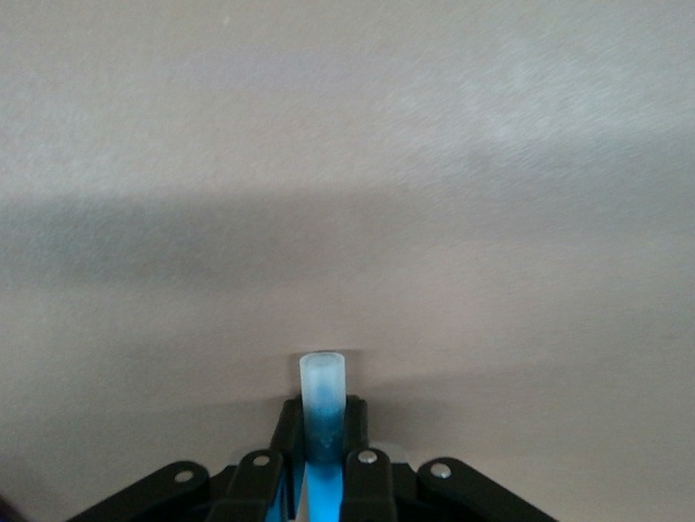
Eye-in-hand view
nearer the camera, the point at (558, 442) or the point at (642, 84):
The point at (642, 84).
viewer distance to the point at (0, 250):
15 cm.
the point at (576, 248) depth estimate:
15 cm.
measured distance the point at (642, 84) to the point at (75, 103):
18 cm.
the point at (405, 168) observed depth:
14 cm.
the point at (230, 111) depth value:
14 cm.
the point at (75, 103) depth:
14 cm.
